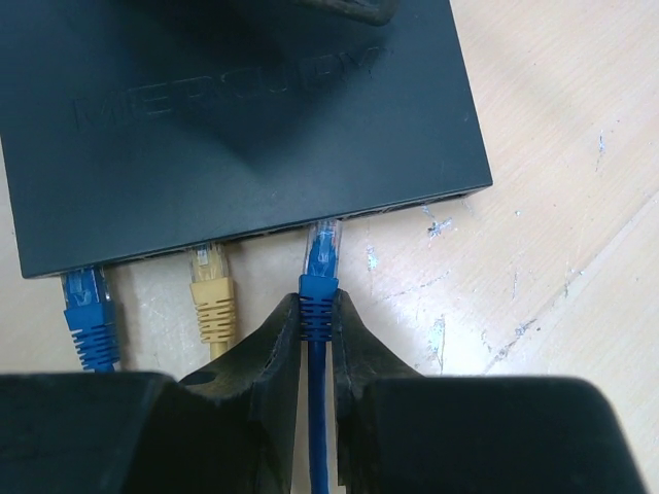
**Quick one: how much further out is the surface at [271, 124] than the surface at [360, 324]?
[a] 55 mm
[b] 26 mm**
b

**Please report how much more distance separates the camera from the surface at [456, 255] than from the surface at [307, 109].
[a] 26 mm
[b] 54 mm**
a

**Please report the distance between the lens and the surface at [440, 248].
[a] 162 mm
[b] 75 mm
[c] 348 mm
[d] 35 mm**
a

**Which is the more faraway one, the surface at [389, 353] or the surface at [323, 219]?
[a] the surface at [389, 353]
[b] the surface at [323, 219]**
b

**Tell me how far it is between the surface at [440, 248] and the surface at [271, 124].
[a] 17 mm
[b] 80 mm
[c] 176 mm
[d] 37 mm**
b

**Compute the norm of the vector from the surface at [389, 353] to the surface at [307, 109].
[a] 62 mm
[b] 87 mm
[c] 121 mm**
b

